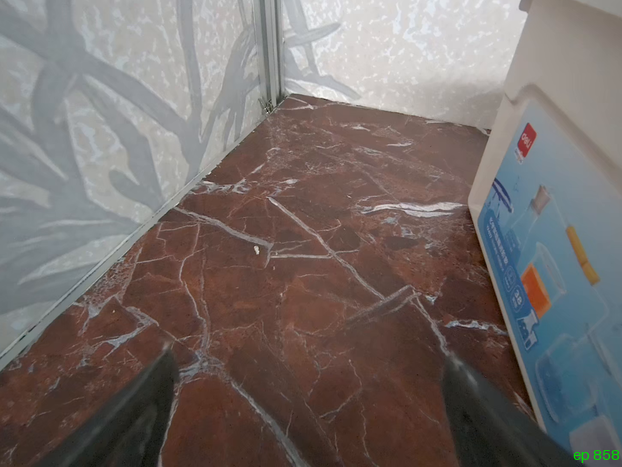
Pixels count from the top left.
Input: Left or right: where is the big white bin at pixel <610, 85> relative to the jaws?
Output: Going by the photo, right.
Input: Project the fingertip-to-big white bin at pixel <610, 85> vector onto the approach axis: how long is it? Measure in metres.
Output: 0.064 m in the pointing direction.
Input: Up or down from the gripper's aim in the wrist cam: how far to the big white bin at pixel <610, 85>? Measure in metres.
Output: About 0.077 m up.
